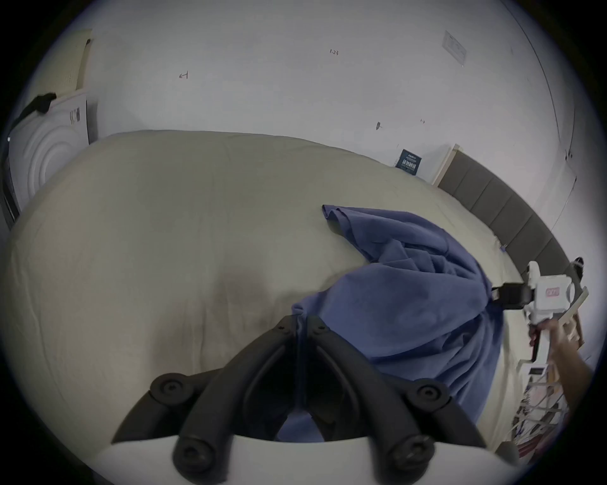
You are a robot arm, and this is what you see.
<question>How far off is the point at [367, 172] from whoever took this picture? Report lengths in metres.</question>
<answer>Around 0.574 metres.</answer>
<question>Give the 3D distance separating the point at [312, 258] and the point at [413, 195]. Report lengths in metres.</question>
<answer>It's about 0.536 metres.</answer>
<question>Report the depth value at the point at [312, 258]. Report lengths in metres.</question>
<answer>0.219 metres.</answer>
